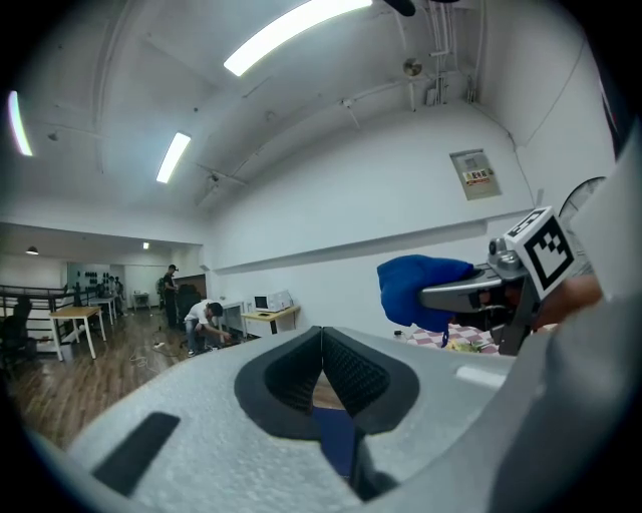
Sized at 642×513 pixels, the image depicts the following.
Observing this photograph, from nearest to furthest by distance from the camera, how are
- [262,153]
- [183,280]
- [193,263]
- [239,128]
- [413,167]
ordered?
1. [413,167]
2. [239,128]
3. [262,153]
4. [193,263]
5. [183,280]

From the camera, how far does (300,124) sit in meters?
1.613

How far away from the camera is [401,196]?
4.614ft

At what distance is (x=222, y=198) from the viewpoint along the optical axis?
302.8 centimetres

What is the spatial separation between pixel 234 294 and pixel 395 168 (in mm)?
3549

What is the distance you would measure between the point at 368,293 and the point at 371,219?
82.3 centimetres

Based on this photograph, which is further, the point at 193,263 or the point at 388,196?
the point at 193,263

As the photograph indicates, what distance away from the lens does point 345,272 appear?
1.809 m

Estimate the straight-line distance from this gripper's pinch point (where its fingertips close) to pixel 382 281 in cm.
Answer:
13.5

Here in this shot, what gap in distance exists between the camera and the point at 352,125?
1.663m

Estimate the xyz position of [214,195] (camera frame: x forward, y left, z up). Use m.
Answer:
(2.841, 2.389, 1.269)

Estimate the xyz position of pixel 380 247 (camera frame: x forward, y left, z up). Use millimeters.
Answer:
(1633, -664, 53)

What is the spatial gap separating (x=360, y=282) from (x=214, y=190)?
3.257 meters

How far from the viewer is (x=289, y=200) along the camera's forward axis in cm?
209.4

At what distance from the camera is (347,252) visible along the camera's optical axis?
181.4 centimetres

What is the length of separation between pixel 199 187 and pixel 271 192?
1.954 meters

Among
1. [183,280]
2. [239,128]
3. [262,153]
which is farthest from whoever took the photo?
[183,280]

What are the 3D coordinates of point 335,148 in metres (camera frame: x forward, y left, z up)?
(1.774, -0.186, 1.384)

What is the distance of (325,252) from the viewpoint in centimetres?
195.2

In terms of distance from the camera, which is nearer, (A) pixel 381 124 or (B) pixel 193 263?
(A) pixel 381 124

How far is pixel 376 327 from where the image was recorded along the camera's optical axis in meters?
1.584

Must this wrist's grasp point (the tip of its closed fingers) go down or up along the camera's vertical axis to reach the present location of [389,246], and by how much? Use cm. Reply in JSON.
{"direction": "up", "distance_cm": 11.7}

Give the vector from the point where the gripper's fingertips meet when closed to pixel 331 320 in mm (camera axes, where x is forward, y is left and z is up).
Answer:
(1744, -121, -821)

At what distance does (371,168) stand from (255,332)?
327.5 cm

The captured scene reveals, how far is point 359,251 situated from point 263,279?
169.1 cm

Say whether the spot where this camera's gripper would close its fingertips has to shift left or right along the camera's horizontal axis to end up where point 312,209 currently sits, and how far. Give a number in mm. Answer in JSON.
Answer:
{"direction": "left", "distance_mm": 125}
